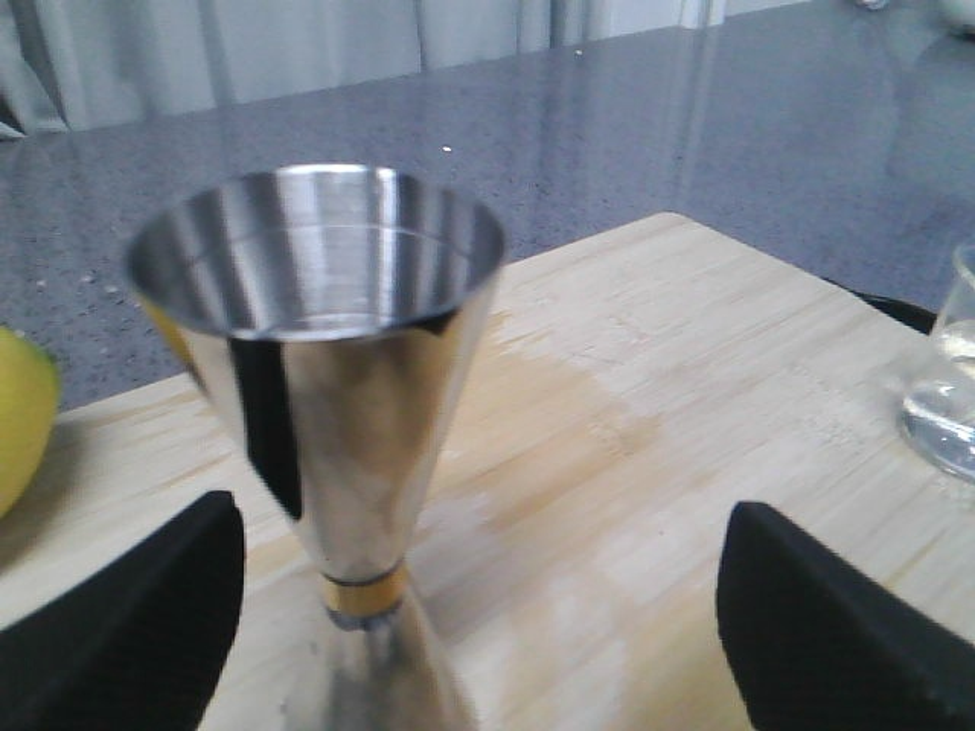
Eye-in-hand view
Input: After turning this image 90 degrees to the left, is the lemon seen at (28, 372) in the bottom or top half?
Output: bottom
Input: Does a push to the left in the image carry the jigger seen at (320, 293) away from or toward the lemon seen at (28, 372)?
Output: toward
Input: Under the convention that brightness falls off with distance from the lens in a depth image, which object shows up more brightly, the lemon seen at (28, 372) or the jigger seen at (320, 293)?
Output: the jigger
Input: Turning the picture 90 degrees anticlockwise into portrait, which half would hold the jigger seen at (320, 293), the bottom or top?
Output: bottom
